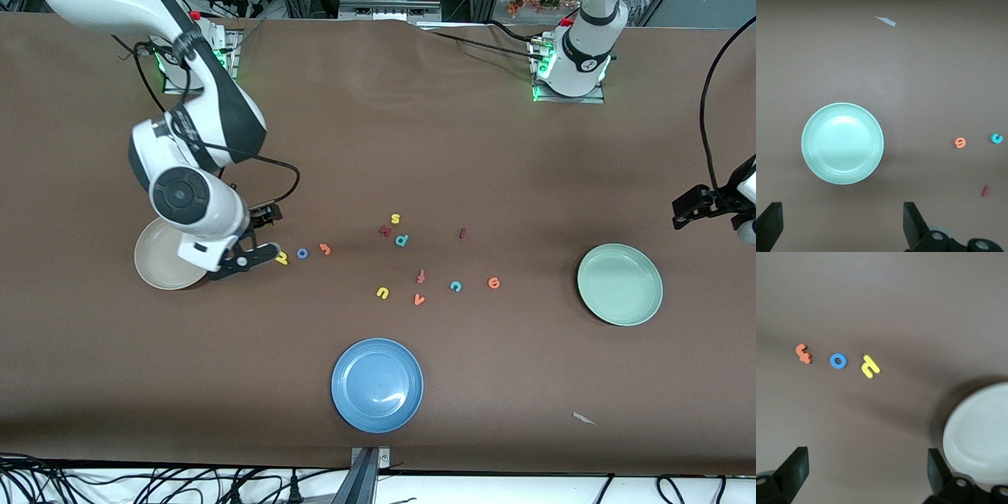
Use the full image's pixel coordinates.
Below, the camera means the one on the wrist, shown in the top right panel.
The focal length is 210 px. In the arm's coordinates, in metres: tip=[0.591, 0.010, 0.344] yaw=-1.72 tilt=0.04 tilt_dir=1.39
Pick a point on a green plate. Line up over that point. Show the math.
Green plate: at (842, 143)
Going straight down, the gripper lands at: (858, 142)
Error right in the picture ≈ -0.040 m
Error up in the picture ≈ -0.004 m
Picture right, in the arm's axes = (cos(yaw), sin(yaw)) = (cos(-1.72), sin(-1.72)) = (-0.149, -0.989)
Picture up, in the arm's axes = (-sin(yaw), cos(yaw)) = (0.989, -0.149)
Move = error right × picture right + error up × picture up = -0.040 × (-0.149, -0.989) + (-0.004) × (0.989, -0.149) = (0.002, 0.040) m
Target = tip + move = (0.591, 0.010) + (0.002, 0.040) = (0.593, 0.050) m
Length of the move = √(0.002² + 0.040²) = 0.040 m
Lined up before moving (within 0.02 m)? 0.040 ≥ 0.02, so no
